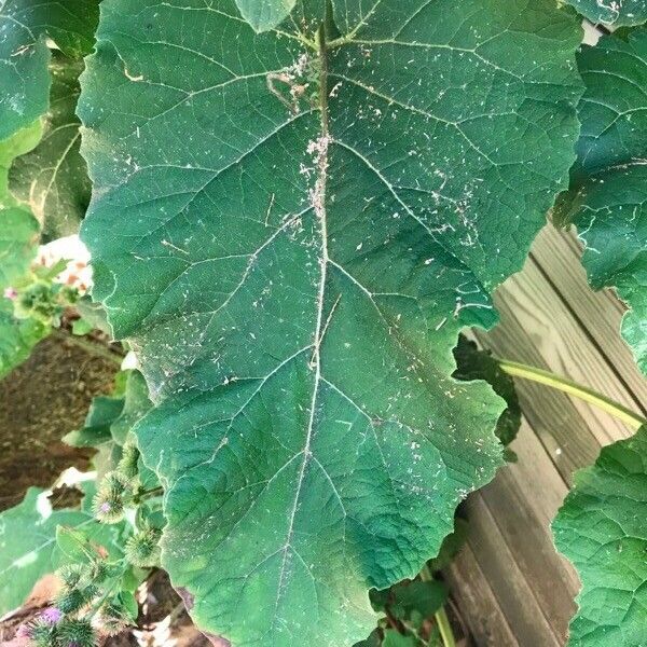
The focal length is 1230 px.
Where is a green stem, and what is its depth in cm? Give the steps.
Location: (573, 390)
Edges: (498, 360), (646, 422)
Apparent span = sqrt((646 - 498)^2 + (422 - 360)^2) = 160 px
Physical span: about 14.3 cm
Distance from the camera = focal length * physical span / apparent span = 1230 * 14.3 / 160 = 109.9 cm
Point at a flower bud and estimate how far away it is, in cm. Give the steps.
Location: (128, 460)
Edges: (127, 477), (131, 441)
Apparent span = sqrt((131 - 127)^2 + (477 - 441)^2) = 36 px
Physical span: about 2.9 cm
Distance from the camera = focal length * physical span / apparent span = 1230 * 2.9 / 36 = 99.1 cm
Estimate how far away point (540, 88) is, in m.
0.844
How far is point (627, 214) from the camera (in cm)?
85.8
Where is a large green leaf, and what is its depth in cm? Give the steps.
Location: (609, 546)
Edges: (605, 645), (616, 442)
Apparent span = sqrt((616 - 605)^2 + (645 - 442)^2) = 203 px
Physical span: about 15.6 cm
Distance from the camera = focal length * physical span / apparent span = 1230 * 15.6 / 203 = 94.5 cm
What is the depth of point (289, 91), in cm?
88.4
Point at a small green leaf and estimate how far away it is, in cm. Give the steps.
Location: (55, 161)
Edges: (46, 241), (64, 57)
Apparent span = sqrt((64 - 46)^2 + (241 - 57)^2) = 185 px
Physical span: about 16.5 cm
Distance from the camera = focal length * physical span / apparent span = 1230 * 16.5 / 185 = 109.7 cm
